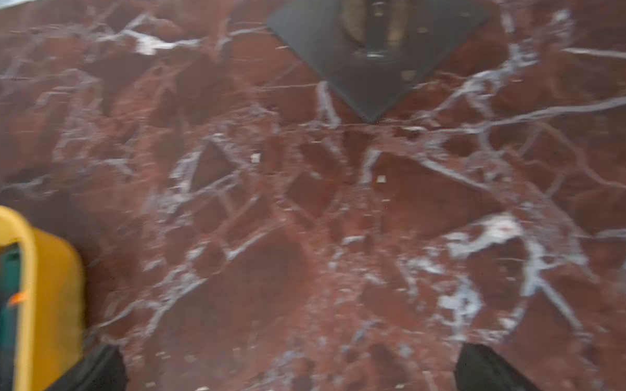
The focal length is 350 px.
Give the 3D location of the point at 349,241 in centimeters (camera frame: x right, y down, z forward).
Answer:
(2.6, 3.0, 26.8)

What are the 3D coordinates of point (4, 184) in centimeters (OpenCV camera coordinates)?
(-28.2, -1.0, 30.2)

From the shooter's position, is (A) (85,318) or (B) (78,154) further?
(B) (78,154)

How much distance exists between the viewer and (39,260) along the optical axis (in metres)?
0.220

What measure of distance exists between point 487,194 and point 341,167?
0.355 ft

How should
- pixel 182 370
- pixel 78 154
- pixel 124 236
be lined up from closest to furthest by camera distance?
pixel 182 370
pixel 124 236
pixel 78 154

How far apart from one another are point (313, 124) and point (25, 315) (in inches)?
9.05

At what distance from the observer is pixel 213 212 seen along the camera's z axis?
0.919 ft

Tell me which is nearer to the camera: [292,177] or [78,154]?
[292,177]

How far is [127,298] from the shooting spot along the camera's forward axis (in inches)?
10.50

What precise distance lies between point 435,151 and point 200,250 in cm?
19.7

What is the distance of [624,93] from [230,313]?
33.6 centimetres

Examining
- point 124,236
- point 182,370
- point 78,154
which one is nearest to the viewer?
point 182,370

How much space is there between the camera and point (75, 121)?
0.314 metres

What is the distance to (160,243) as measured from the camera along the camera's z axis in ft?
0.906

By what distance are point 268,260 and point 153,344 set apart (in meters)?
0.099

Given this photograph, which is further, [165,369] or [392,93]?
[392,93]

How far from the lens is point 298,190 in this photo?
0.921 feet

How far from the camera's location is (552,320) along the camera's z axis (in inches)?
9.71

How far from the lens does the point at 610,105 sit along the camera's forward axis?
0.280 m

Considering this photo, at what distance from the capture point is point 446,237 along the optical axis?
0.865 ft

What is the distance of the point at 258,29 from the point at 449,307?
272mm

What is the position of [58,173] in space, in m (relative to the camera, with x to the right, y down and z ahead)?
(-0.230, -0.019, 0.300)
